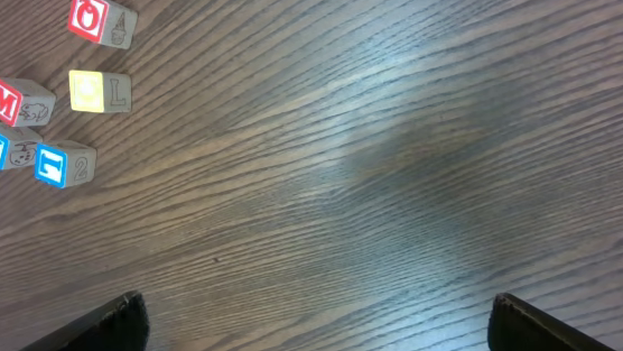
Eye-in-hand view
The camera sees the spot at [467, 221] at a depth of 9.9 inches.
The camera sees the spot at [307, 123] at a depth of 10.5 inches.
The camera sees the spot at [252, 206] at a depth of 11.5 inches.
